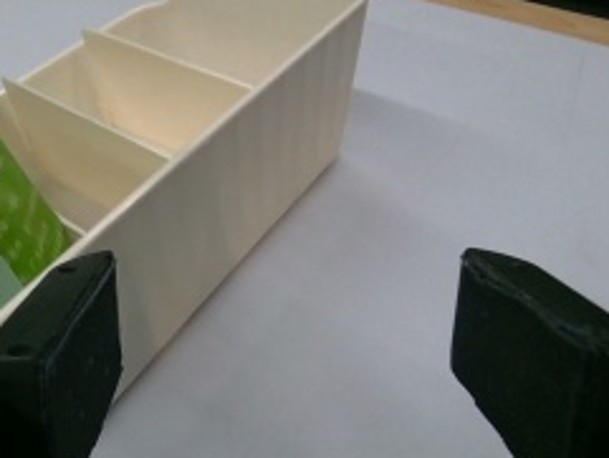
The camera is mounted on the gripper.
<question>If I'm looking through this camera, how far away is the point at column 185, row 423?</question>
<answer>20.5 cm</answer>
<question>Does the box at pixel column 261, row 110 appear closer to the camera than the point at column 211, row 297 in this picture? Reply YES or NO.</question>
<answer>YES</answer>
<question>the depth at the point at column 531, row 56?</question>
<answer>38.3 cm</answer>
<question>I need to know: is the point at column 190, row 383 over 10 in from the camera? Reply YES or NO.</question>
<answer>NO</answer>
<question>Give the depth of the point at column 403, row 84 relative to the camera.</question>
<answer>35.7 cm</answer>
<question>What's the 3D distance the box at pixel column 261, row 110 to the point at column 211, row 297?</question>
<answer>9.1 cm</answer>
